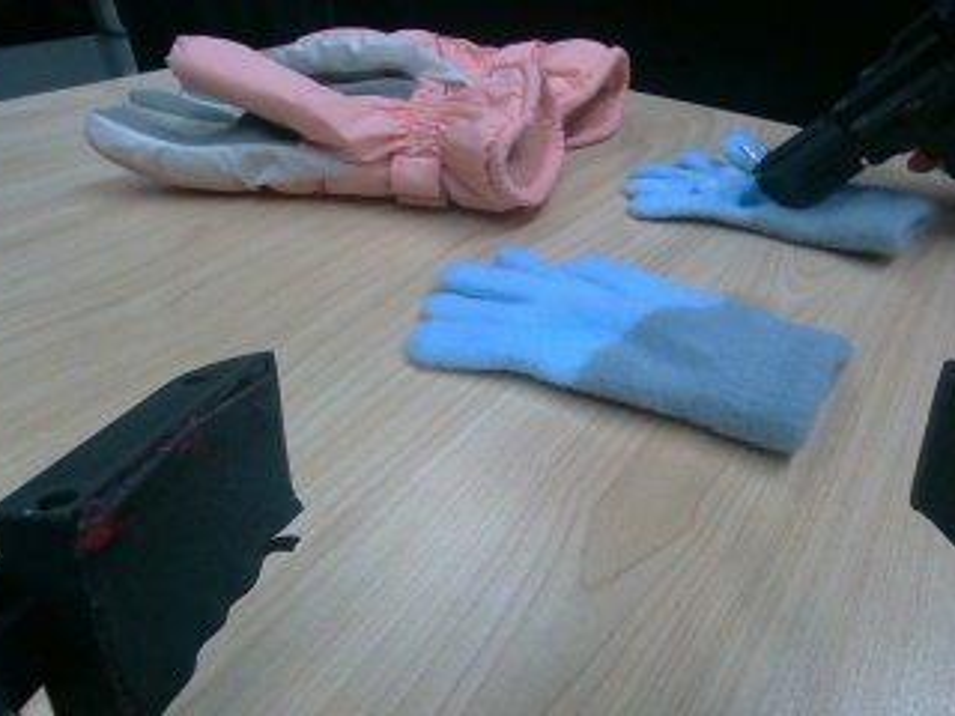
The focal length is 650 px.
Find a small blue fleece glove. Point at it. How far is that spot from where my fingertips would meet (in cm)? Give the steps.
Where the fingertips would meet: at (599, 395), depth ≈ 11.2 cm
Small blue fleece glove: at (589, 326), depth ≈ 20.3 cm
Ahead = object depth - fingertip depth = 20.3 - 11.2 = 9.1 cm
Right of the fingertips ≈ 0.6 cm
Down from the fingertips ≈ -1.6 cm
Total distance = √(ahead² + right² + down²) = √(9.1² + 0.6² + (-1.6)²) = 9.3 cm
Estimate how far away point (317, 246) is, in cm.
26.5
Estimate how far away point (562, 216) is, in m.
0.295
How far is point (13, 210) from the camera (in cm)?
28.3
